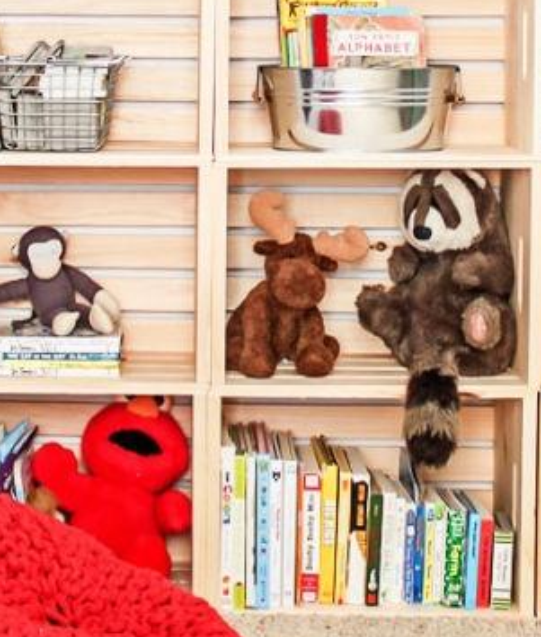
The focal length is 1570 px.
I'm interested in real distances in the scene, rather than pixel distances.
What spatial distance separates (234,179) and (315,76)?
31 centimetres

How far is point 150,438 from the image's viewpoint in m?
2.54

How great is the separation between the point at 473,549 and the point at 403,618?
0.15 metres

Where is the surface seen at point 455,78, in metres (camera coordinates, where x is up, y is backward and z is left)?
(0.38, -2.46, -0.29)

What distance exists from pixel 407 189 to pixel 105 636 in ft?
3.82

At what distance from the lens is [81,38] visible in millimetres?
2627

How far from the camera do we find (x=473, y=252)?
97.5 inches

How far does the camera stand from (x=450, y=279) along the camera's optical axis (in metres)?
2.48

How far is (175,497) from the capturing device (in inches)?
101

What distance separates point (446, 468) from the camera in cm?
268

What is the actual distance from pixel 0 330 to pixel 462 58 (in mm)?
876

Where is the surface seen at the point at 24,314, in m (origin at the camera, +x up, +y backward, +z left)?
(0.01, -2.59, 0.40)

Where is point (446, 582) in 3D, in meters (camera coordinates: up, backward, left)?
(-0.41, -2.46, -0.27)

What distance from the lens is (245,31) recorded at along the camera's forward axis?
8.56 ft

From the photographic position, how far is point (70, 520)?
2541 mm

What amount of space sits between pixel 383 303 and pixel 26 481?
0.64m

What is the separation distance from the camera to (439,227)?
2.48 meters

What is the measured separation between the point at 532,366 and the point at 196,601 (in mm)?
809
